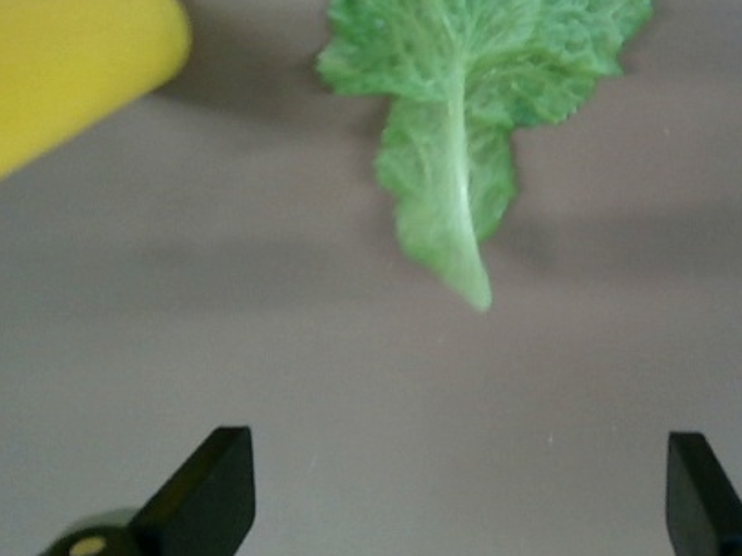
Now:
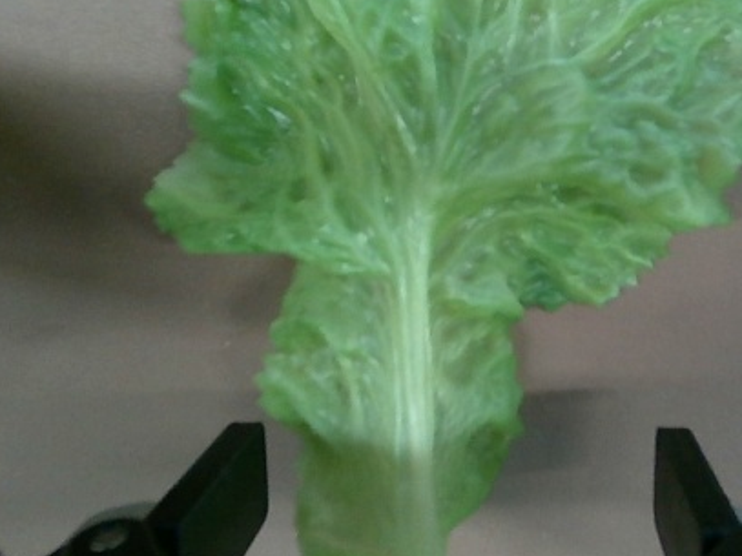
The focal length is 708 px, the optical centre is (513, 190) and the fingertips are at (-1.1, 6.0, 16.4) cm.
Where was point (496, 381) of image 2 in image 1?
[500, 164]
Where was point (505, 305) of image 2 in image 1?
[503, 119]
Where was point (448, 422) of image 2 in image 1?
[474, 183]
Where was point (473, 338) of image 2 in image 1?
[486, 139]
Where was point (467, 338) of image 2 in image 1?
[483, 139]
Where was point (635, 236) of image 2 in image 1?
[574, 83]
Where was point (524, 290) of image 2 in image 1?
[513, 115]
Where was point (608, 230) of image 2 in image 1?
[559, 81]
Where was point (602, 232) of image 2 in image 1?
[555, 82]
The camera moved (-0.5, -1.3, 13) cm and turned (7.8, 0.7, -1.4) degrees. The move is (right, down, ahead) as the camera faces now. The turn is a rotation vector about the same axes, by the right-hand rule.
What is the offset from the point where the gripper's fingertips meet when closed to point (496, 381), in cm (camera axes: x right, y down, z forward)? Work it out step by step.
Match in image 1: (500, 164)
Lens distortion: small
Corrected for the turn = (500, 164) rotated by (-7.8, -0.7, 1.4) degrees = (491, 260)
Shift in y = 260 - 381 = -121 px
Pixels from centre = 260 - 190 = 70 px
Depth = (focal length * move down - pixels from centre * move ahead) / shift = (708 * (-1.3) - 70 * 13) / (-121) = (-920.4 - 910) / (-121) = -1830.4 / (-121) = 15.1 cm
Right of the camera = (x - centre x) * depth / focal length = (496 - 513) * 15.1 / 708 = -0.4 cm
Down from the camera = (y - centre y) * depth / focal length = (381 - 190) * 15.1 / 708 = 4.1 cm
From the fingertips = (right, down, depth) - fingertips = (-0.4, 4.1, 15.1) - (-1.1, 6.0, 16.4) = (0.7, -1.9, -1.3) cm
If I closed now, would that point be between the fingertips? no
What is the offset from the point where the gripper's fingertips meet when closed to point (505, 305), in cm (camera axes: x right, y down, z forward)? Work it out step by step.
Match in image 1: (503, 119)
Lens distortion: small
Corrected for the turn = (503, 119) rotated by (-7.8, -0.7, 1.4) degrees = (495, 215)
Shift in y = 215 - 305 = -90 px
Pixels from centre = 215 - 190 = 25 px
Depth = (focal length * move down - pixels from centre * move ahead) / shift = (708 * (-1.3) - 25 * 13) / (-90) = (-920.4 - 325) / (-90) = -1245.4 / (-90) = 13.8 cm
Right of the camera = (x - centre x) * depth / focal length = (505 - 513) * 13.8 / 708 = -0.2 cm
Down from the camera = (y - centre y) * depth / focal length = (305 - 190) * 13.8 / 708 = 2.2 cm
From the fingertips = (right, down, depth) - fingertips = (-0.2, 2.2, 13.8) - (-1.1, 6.0, 16.4) = (0.9, -3.8, -2.6) cm
If I closed now, would that point be between the fingertips? no
